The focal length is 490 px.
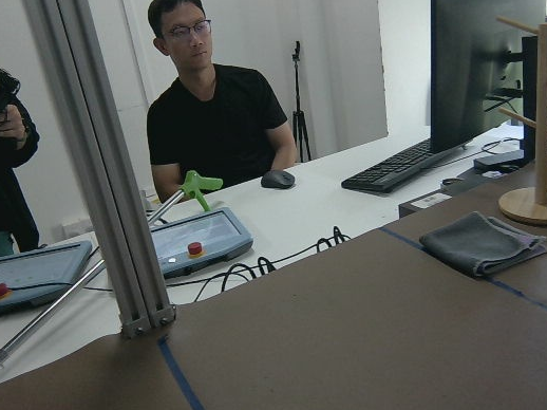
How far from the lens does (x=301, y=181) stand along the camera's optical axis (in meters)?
1.409

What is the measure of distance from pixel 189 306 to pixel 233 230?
0.409 metres

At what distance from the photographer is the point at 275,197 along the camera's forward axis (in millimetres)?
1322

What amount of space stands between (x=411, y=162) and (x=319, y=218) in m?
0.362

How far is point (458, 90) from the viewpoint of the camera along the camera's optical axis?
3.358ft

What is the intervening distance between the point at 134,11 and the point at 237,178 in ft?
4.107

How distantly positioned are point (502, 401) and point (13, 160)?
139.7 cm

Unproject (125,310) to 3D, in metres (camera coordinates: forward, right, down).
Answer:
(0.613, -0.184, 0.130)

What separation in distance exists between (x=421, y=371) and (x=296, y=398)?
0.431 ft

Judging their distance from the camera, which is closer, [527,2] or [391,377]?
[391,377]

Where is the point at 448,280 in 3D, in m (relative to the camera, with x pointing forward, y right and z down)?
(0.649, 0.230, 0.100)

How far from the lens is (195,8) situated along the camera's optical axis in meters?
1.486

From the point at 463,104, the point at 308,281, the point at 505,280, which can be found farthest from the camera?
the point at 463,104

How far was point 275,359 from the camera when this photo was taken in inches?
21.88

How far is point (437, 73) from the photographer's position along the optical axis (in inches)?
37.95

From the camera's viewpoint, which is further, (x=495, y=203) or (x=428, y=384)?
(x=495, y=203)

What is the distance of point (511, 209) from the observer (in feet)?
2.580

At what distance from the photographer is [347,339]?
56.8cm

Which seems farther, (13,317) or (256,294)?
(13,317)

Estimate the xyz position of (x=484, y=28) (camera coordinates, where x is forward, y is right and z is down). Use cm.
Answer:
(102.6, 44.4, -37.3)

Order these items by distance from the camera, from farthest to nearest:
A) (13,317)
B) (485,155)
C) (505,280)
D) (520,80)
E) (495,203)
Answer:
(485,155), (520,80), (13,317), (495,203), (505,280)

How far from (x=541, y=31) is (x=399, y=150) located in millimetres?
840

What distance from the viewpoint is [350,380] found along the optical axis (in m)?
0.507
